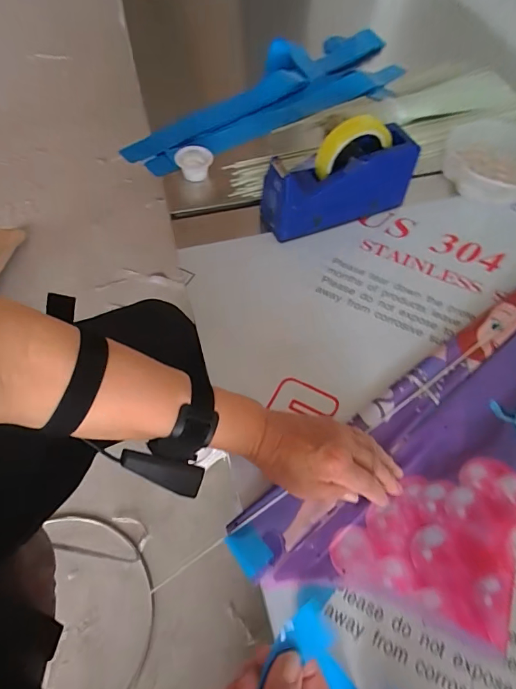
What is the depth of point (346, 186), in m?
0.511
